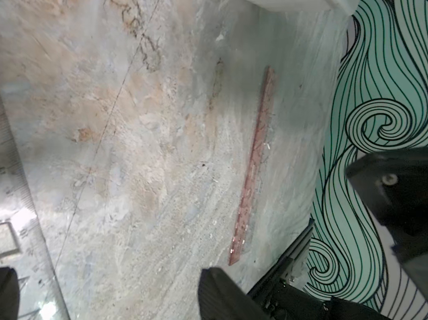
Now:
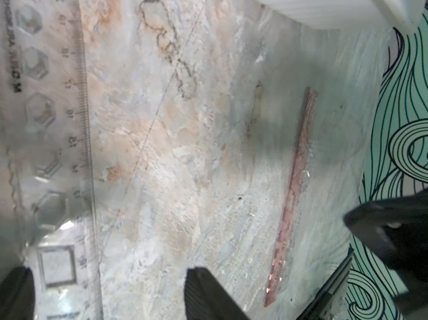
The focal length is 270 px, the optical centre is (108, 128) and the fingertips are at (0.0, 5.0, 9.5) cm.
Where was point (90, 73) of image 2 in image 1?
[61, 42]
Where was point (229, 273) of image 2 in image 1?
[194, 233]
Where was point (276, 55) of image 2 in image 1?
[236, 34]
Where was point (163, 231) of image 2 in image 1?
[132, 190]
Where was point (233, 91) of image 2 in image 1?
[195, 66]
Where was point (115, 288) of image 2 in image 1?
[88, 238]
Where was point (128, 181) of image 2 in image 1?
[98, 142]
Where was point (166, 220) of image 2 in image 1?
[134, 180]
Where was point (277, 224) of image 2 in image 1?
[240, 191]
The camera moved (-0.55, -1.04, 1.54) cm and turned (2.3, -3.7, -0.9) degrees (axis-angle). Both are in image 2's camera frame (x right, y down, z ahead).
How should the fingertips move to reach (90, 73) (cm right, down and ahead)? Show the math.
Same point in image 1: (61, 42)
Lens distortion: small, but non-square pixels can throw off triangulation
Depth ≈ 10.4 cm
Right of the camera = (x - centre x) · depth / focal length = (90 - 108) · 10.4 / 270 = -0.7 cm
Down from the camera = (y - centre y) · depth / focal length = (73 - 128) · 10.4 / 270 = -2.1 cm
Offset = (right, down, depth) - fingertips = (-0.7, -2.1, 10.4) - (0.0, 5.0, 9.5) = (-0.7, -7.1, 0.9) cm
Is that point where the fingertips would close? no
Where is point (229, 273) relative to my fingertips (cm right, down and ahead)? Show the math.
Same point in image 1: (194, 233)
Lens distortion: small
Corrected for the turn = (194, 233) rotated by (-2.3, 3.7, 0.9) degrees = (213, 250)
Shift in y = 250 - 273 = -23 px
Pixels from centre = 250 - 128 = 122 px
Depth = (focal length · move down - pixels from centre · move ahead) / shift = (270 · (-1.04) - 122 · 1.54) / (-23) = (-280.8 - 187.88) / (-23) = -468.68 / (-23) = 20.4 cm
Right of the camera ≈ 9.1 cm
Down from the camera ≈ 10.3 cm
Offset = (right, down, depth) - fingertips = (9.1, 10.3, 20.4) - (0.0, 5.0, 9.5) = (9.1, 5.3, 10.9) cm
Is that point where the fingertips would close? no
